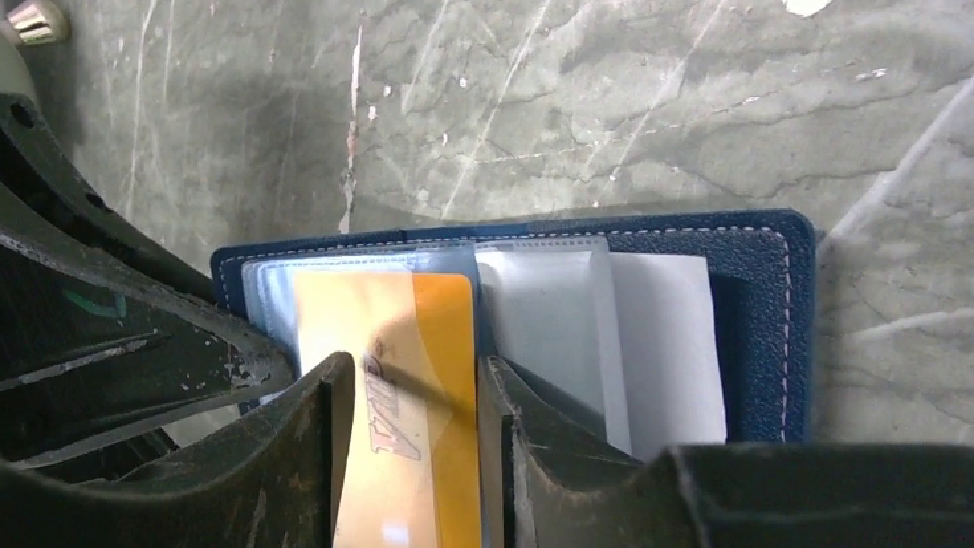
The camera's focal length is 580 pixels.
Q: Would the card holder at (752, 244) need to move right to be level horizontally with the gripper, the gripper staying put?
A: no
Q: If the yellow-orange card stays put, which way does the card holder at (752, 244) go to reach it, right or left?
A: left
